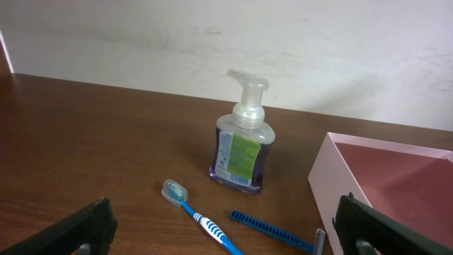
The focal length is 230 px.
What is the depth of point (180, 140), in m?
0.437
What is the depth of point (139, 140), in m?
0.418
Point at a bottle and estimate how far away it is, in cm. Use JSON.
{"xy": [245, 135], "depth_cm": 29.1}
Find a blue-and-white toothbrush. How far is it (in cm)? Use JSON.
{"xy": [173, 190], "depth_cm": 30.1}
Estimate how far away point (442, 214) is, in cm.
33.7
